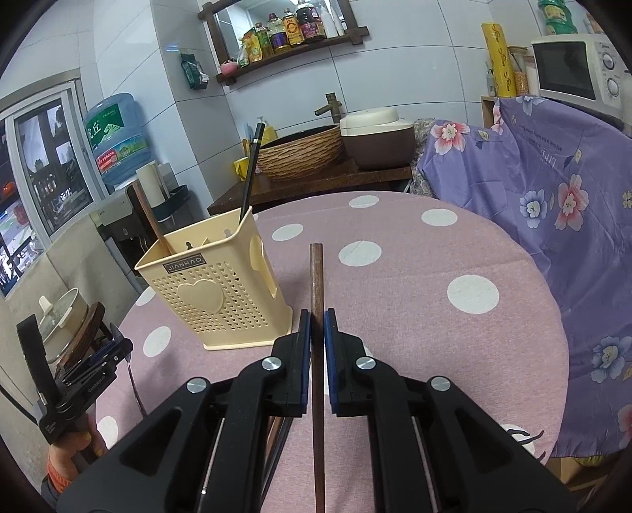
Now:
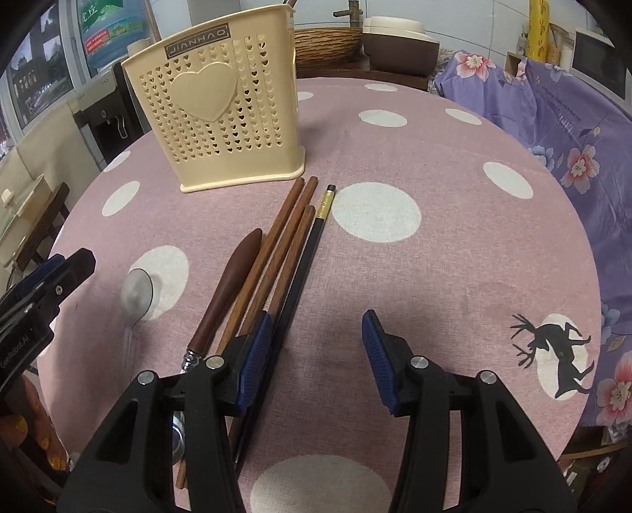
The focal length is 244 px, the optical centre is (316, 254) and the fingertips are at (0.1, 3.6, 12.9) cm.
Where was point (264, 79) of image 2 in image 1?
[241, 289]
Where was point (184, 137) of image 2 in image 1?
[197, 319]
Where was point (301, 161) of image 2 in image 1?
[289, 324]
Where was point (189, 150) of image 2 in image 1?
[203, 326]
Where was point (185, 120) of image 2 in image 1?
[195, 310]
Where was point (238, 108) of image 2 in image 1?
[230, 305]
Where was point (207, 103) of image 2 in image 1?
[207, 303]
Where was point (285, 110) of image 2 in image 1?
[262, 304]
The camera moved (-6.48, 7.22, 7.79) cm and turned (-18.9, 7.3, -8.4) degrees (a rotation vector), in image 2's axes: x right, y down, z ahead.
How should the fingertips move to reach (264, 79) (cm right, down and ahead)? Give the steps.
Same point in image 1: (241, 289)
Lens distortion: too large to triangulate
Depth ~ 13.9 cm
Right of the camera ~ -3.7 cm
Down from the camera ~ -12.6 cm
From the fingertips = (right, down, depth) - fingertips = (-3.7, -12.6, 13.9) - (0.1, 3.6, 12.9) = (-3.8, -16.2, 1.0) cm
Between the fingers? no
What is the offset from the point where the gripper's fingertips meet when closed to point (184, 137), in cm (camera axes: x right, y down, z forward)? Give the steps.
Same point in image 1: (197, 319)
Lens distortion: too large to triangulate
Depth ~ 17.3 cm
Right of the camera ~ -11.7 cm
Down from the camera ~ -10.4 cm
From the fingertips = (right, down, depth) - fingertips = (-11.7, -10.4, 17.3) - (0.1, 3.6, 12.9) = (-11.8, -14.0, 4.4) cm
Between the fingers? no
